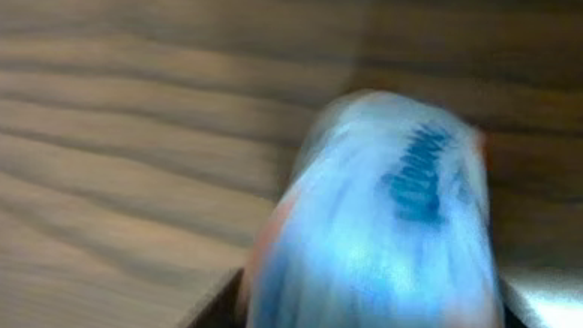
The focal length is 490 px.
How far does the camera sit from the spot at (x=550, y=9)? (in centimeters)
7.4 cm
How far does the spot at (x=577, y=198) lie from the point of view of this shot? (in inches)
3.2 in
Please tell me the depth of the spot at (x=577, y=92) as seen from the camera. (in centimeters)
7.6 cm
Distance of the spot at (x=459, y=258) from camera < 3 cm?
no
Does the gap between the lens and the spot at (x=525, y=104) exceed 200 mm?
no
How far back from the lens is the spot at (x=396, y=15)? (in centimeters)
8.6 cm
